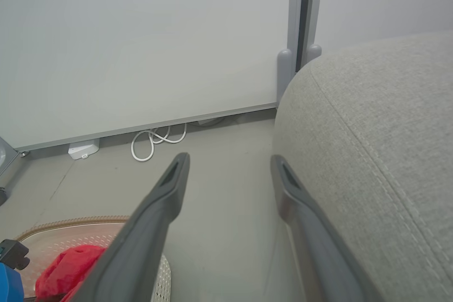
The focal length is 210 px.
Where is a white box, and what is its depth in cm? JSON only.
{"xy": [84, 149], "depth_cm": 70.0}
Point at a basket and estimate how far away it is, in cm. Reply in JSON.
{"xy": [103, 222], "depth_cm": 35.1}
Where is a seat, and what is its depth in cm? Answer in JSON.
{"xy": [405, 147], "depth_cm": 14.1}
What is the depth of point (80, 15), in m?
0.44
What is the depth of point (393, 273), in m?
0.12
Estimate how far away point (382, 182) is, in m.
0.14
